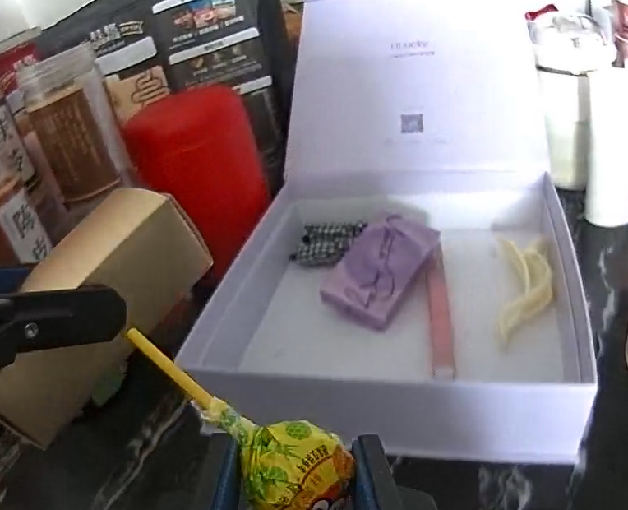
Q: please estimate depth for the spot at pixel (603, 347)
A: The camera is separated from the spot at pixel (603, 347) by 0.28 meters.
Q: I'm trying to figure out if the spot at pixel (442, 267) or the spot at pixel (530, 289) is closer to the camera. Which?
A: Between the spot at pixel (442, 267) and the spot at pixel (530, 289), the one more in the foreground is the spot at pixel (530, 289).
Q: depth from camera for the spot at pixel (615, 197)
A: From the viewpoint of this photo, the spot at pixel (615, 197) is 0.37 meters away.
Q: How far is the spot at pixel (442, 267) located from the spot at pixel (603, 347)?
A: As the crow flies, the spot at pixel (442, 267) to the spot at pixel (603, 347) is 0.13 meters.
